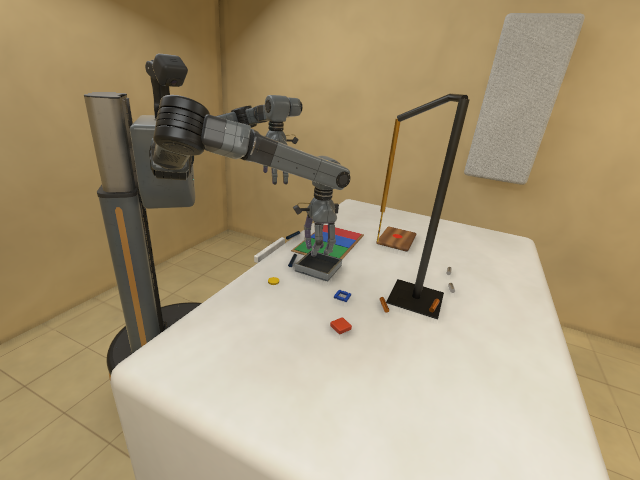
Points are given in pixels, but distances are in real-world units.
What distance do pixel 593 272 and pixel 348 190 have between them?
1749 millimetres

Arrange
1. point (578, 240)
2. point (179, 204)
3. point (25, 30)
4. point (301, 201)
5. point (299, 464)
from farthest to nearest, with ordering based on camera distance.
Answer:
1. point (301, 201)
2. point (578, 240)
3. point (25, 30)
4. point (179, 204)
5. point (299, 464)

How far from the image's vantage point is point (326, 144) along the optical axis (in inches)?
103.67

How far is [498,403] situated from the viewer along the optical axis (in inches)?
29.04

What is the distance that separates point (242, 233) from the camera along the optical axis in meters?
3.342

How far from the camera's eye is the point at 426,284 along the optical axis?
116.8 cm

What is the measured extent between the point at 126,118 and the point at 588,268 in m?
2.693

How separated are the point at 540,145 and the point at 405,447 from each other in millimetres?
2095

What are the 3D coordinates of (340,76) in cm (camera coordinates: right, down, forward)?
(14.8, -117.8, 240.3)

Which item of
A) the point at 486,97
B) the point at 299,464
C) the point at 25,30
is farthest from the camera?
the point at 486,97

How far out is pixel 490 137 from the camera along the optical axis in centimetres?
204.3

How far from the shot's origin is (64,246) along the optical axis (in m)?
1.996

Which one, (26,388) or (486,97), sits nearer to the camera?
(26,388)

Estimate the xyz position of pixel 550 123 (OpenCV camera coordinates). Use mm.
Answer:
(1376, -696, 1991)

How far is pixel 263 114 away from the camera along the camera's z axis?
1476 mm

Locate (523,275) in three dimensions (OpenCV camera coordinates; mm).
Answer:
(784, 137, 1285)

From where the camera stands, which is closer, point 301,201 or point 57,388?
point 57,388

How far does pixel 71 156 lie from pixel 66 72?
1.448ft

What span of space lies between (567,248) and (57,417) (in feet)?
9.733

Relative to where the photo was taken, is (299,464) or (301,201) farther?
(301,201)

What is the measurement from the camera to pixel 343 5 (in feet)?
7.317

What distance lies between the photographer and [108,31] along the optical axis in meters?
1.923

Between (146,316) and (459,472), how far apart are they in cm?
125.0
